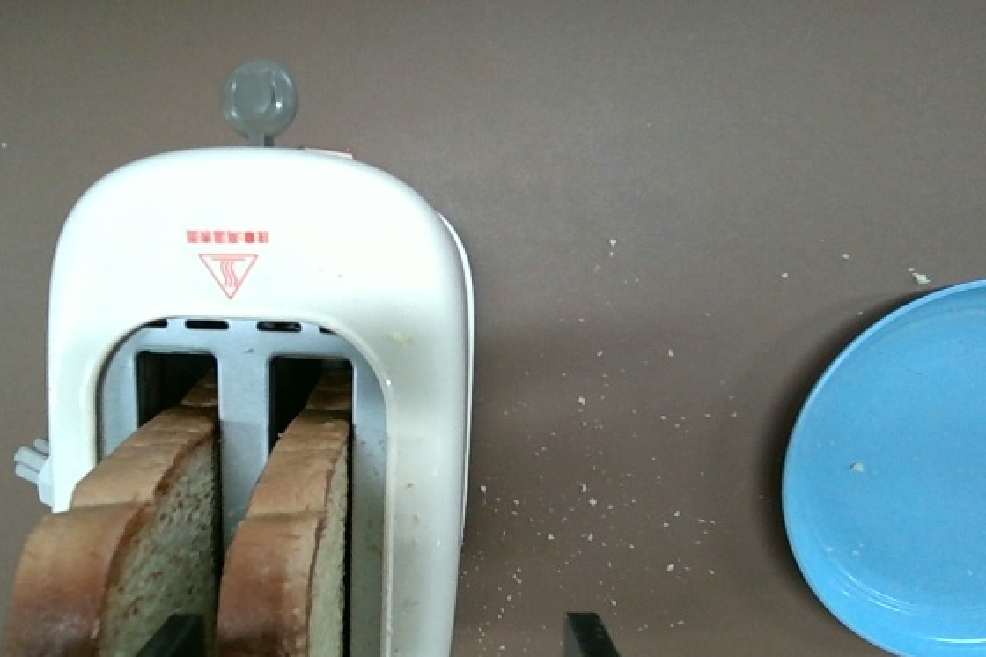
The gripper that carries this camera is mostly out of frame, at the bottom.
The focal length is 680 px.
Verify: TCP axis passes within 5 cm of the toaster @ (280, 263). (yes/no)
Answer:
no
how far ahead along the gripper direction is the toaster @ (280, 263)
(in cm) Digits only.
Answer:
3.9
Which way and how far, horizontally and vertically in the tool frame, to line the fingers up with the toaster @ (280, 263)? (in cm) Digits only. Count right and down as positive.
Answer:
[-3.2, -9.1]
